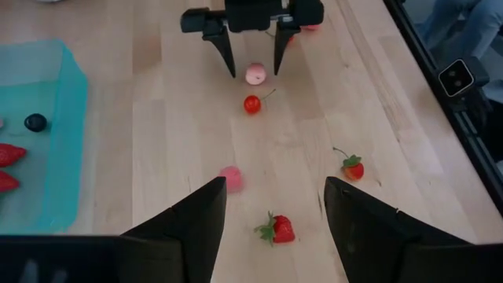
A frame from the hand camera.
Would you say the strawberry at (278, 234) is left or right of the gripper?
For the strawberry at (278, 234), it's right.
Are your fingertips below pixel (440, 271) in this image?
No.
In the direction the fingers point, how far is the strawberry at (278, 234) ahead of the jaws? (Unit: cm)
The strawberry at (278, 234) is 14.2 centimeters ahead.
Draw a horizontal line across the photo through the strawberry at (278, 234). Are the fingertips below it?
No.
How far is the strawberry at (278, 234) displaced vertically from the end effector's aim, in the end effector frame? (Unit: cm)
You need 14.1 centimeters down.
